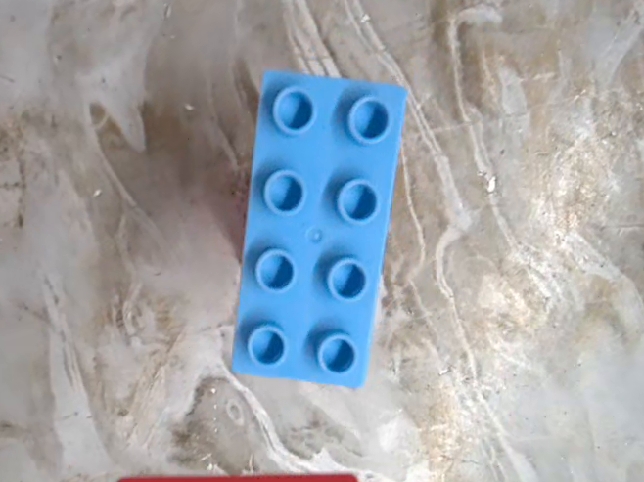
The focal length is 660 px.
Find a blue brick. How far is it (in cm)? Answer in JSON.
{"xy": [330, 124], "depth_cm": 14.3}
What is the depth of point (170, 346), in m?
0.23
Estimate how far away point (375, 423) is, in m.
0.24
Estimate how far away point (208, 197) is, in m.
0.22
